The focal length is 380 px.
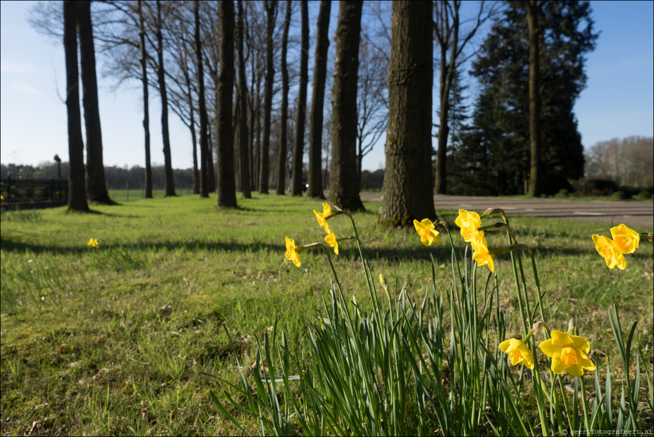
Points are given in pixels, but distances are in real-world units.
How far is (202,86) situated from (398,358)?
1838 cm

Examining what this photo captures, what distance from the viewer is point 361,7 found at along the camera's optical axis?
791 centimetres

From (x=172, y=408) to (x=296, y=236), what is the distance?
11.1 ft

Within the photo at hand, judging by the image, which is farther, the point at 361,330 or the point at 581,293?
the point at 581,293

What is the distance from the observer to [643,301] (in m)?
2.63

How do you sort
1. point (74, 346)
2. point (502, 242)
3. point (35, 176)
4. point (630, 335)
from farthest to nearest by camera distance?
point (35, 176), point (502, 242), point (74, 346), point (630, 335)

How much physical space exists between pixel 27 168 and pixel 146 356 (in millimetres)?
23468

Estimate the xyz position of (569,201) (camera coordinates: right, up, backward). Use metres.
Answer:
(8.11, 0.55, -12.70)

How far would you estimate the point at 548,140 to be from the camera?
796 inches

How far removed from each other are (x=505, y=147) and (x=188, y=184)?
46697mm

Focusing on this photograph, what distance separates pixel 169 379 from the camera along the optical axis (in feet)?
6.10

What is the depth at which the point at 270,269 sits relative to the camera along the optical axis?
11.6 ft

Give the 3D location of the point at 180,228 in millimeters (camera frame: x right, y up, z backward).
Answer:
(-2650, -173, -6898)

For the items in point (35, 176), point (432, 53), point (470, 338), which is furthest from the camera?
point (35, 176)

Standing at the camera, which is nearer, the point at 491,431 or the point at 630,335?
the point at 630,335

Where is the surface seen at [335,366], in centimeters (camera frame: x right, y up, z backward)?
(2, -39, -100)

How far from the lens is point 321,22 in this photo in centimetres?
1165

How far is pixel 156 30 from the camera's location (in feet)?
58.8

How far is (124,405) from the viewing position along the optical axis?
5.46ft

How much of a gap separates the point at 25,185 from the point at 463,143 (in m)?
25.5

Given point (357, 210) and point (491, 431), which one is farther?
point (357, 210)

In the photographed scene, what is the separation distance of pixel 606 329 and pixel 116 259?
4142mm

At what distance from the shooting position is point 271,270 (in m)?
3.51
